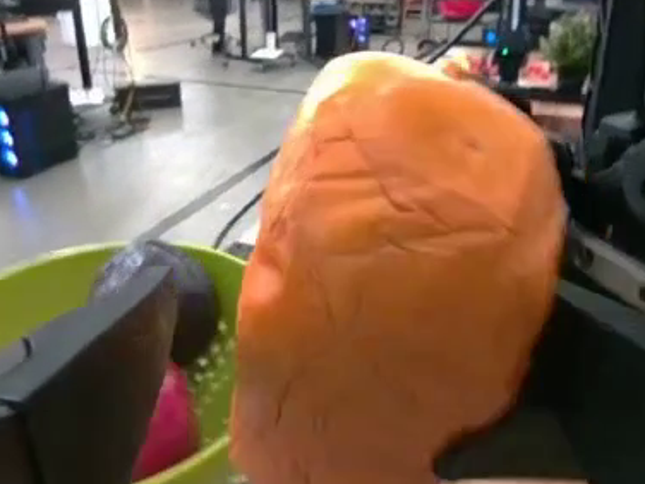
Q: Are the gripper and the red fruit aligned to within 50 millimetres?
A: No
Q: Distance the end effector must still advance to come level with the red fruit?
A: Along the tool axis, the red fruit sits beyond the tool tip by 63 millimetres.
